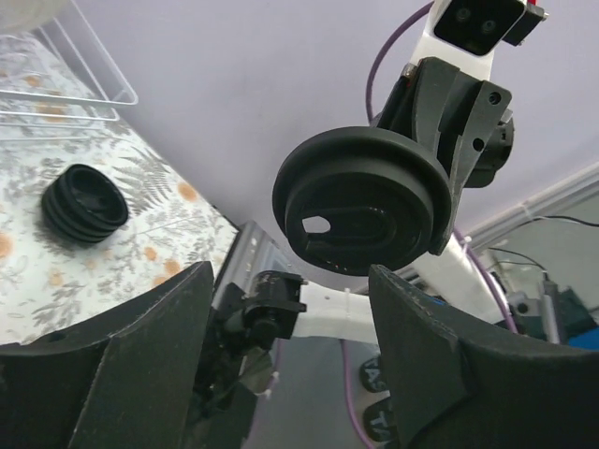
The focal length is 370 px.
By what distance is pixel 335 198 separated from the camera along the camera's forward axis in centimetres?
17.5

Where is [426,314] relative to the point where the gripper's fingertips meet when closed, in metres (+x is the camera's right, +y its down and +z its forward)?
(0.035, 0.004, -0.059)

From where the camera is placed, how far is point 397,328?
106 mm

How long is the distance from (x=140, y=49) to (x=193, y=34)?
0.10m

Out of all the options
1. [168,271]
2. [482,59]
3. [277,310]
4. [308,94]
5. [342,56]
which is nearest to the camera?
[482,59]

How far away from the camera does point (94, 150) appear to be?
553 mm

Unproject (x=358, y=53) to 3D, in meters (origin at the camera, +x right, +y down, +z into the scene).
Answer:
(0.106, -0.276, 0.578)

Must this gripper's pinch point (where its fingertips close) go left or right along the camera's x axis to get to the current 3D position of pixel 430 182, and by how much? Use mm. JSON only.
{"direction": "right", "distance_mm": 64}

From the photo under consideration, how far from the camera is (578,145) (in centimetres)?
61.1

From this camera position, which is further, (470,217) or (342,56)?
(470,217)

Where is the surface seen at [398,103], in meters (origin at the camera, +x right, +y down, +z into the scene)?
(0.074, -0.087, 0.256)

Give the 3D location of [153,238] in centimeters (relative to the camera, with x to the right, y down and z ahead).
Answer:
(-21.0, 1.5, 55.2)

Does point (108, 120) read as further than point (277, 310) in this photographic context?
Yes

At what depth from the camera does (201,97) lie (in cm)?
64.8

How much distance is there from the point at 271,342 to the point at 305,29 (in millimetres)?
472

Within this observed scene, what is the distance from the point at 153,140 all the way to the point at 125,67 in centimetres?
13.0

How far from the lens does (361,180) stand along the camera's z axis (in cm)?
16.2

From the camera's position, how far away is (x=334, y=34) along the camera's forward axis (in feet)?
1.86

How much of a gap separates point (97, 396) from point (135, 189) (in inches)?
22.14

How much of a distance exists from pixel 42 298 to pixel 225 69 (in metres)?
0.44

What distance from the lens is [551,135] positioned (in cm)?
60.7

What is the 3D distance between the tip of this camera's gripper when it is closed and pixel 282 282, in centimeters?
34.9

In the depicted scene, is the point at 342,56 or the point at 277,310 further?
the point at 342,56

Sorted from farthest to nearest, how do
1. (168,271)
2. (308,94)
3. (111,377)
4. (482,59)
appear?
(308,94), (168,271), (482,59), (111,377)

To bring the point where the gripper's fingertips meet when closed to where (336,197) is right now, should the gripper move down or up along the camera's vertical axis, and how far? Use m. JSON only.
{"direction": "up", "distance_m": 0.032}

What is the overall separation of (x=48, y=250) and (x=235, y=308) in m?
0.28

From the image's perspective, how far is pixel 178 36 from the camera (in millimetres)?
598
